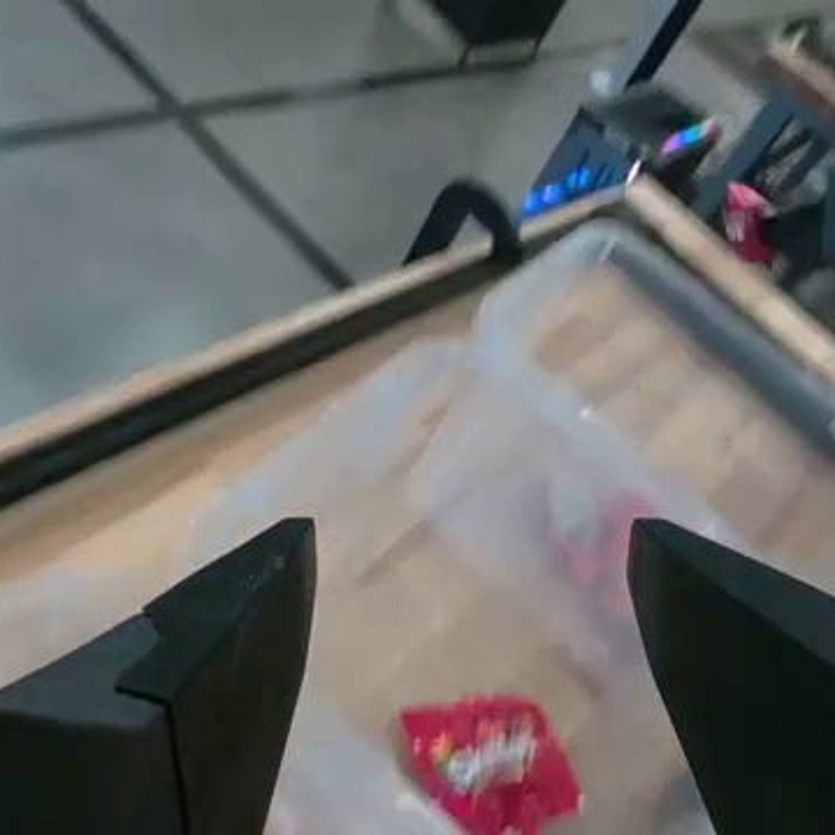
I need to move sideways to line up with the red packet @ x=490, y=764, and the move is 2.8 cm right.
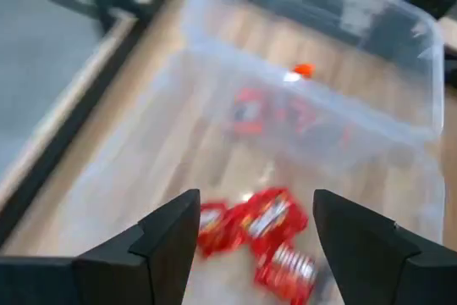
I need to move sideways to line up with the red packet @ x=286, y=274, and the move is 4.4 cm right.
